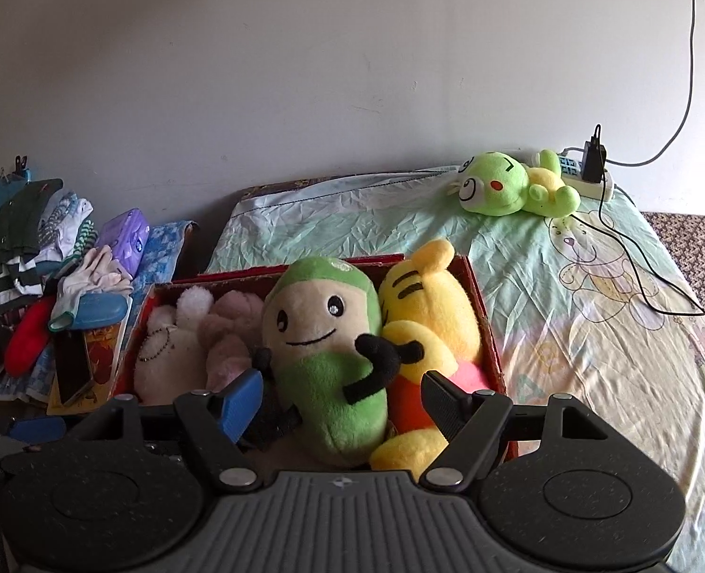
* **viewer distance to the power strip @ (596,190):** 491 millimeters
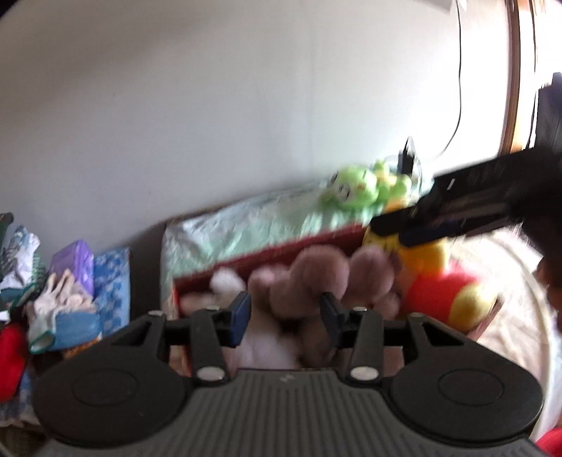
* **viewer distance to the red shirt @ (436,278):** 214 millimeters
